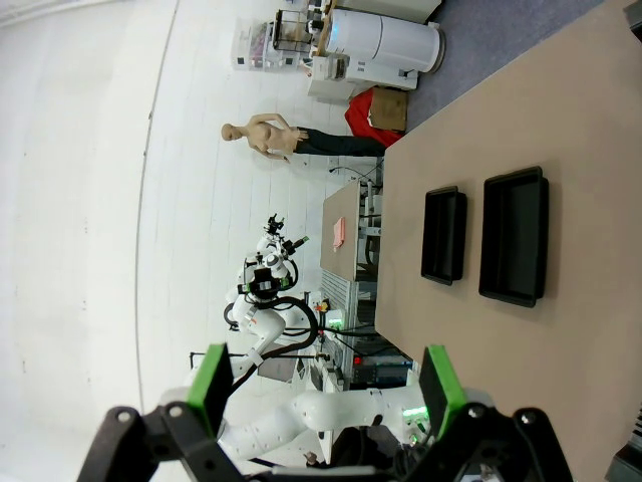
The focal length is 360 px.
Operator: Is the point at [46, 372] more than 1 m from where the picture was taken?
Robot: Yep
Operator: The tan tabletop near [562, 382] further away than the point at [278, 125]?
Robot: Nope
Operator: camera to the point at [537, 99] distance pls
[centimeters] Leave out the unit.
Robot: 43.6
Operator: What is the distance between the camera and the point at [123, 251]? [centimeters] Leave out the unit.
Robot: 332.3
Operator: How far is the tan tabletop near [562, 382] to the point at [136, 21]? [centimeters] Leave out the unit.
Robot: 473.1
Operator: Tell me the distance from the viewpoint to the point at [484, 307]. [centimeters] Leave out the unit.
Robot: 57.6
